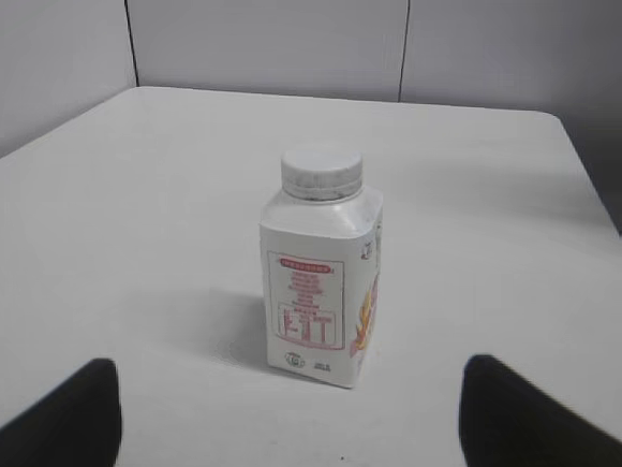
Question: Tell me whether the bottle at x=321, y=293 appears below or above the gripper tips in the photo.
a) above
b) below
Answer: a

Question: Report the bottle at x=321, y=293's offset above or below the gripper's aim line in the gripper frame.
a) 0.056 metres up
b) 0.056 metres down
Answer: b

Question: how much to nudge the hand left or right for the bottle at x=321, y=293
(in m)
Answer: 0.019 metres right

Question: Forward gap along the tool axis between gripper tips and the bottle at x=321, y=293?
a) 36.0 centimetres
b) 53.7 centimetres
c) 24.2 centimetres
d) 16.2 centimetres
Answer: d

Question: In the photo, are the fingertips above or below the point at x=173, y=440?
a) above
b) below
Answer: a

